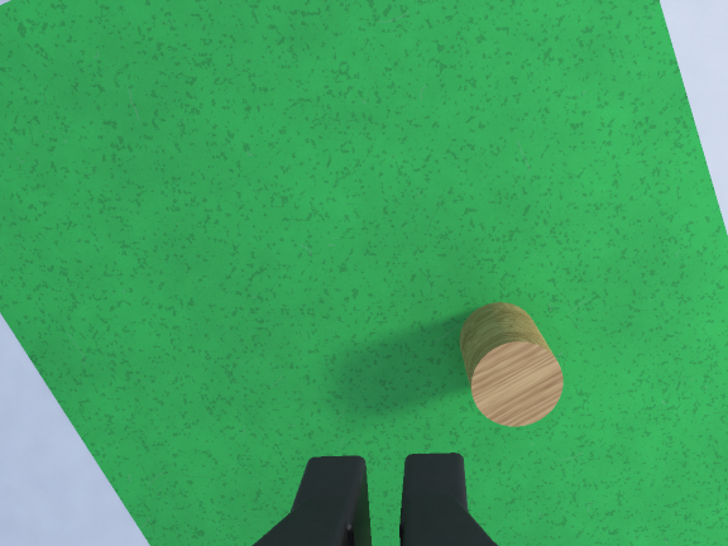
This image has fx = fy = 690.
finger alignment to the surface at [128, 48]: 13.2 cm left / 8.8 cm up
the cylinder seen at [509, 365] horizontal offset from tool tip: 4.1 cm right
